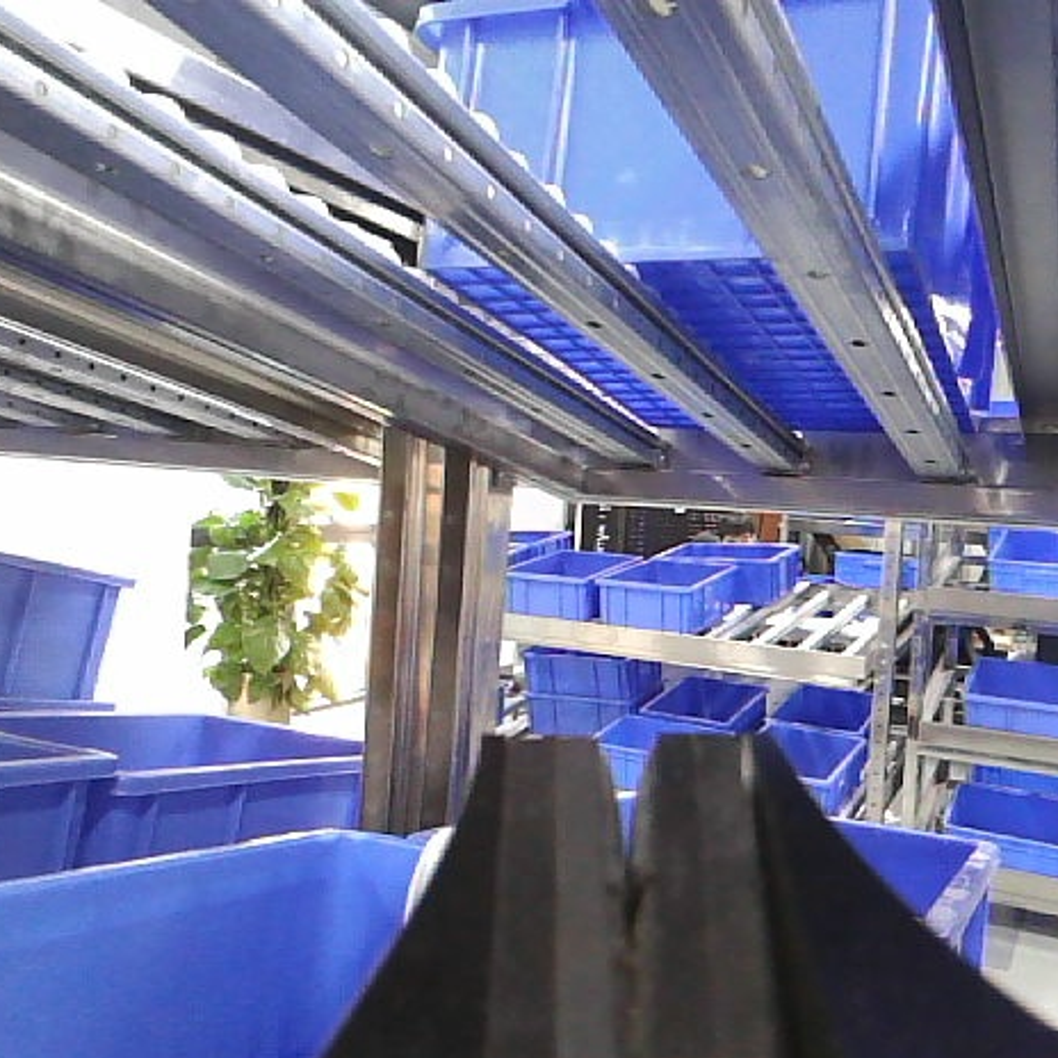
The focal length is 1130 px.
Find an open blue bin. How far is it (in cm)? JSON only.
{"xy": [149, 958], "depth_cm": 59.1}
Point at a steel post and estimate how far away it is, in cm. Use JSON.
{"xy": [432, 616], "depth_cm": 102.2}
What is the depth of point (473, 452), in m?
0.961
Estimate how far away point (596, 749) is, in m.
0.118
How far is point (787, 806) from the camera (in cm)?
10.2
